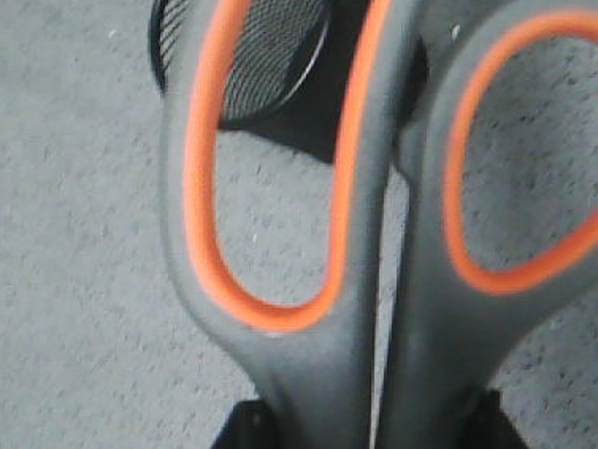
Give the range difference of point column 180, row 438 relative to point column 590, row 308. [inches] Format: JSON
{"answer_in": 4}
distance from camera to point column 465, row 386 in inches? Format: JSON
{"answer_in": 5}
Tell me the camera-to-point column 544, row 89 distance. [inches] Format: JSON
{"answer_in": 13}
